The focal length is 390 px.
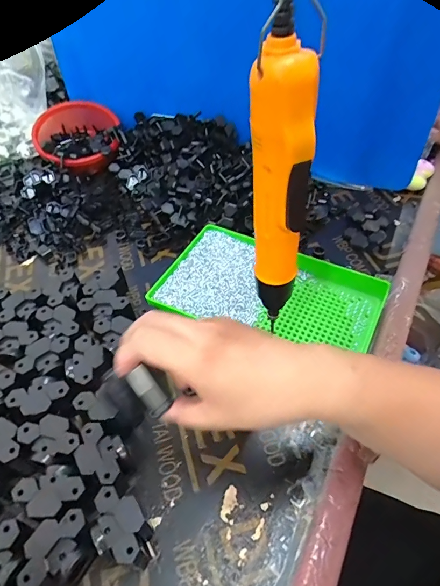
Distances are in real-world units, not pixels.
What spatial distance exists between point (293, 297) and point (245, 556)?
0.273m

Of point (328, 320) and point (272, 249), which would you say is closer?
point (272, 249)

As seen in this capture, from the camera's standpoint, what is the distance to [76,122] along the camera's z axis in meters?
0.686

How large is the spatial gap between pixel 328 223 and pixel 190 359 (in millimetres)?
415

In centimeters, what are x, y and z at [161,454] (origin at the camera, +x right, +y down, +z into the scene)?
(-5.6, 15.4, 37.1)

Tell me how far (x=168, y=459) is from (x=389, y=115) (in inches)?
23.89

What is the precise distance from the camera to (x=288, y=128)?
20.6 centimetres

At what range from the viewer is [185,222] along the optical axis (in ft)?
1.864

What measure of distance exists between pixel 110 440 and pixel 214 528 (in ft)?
0.380

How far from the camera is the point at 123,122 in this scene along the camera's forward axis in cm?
69.3

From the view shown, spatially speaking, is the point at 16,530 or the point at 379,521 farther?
the point at 379,521

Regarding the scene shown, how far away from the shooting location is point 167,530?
1.081ft

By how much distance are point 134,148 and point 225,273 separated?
311mm

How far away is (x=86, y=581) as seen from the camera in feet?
1.012

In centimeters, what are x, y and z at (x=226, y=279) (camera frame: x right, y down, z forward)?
(0.7, -1.6, 47.0)

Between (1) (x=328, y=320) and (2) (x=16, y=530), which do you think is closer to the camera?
(2) (x=16, y=530)

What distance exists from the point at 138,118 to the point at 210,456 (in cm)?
54.2

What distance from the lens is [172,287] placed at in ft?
1.535

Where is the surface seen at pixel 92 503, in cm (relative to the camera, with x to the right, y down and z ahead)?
(-10.1, 16.7, 30.9)

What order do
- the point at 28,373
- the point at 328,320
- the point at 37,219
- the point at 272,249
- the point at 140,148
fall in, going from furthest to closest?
1. the point at 140,148
2. the point at 37,219
3. the point at 328,320
4. the point at 28,373
5. the point at 272,249

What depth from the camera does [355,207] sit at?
583 millimetres

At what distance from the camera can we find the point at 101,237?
0.592 m

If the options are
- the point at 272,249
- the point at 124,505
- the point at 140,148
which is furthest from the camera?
the point at 140,148
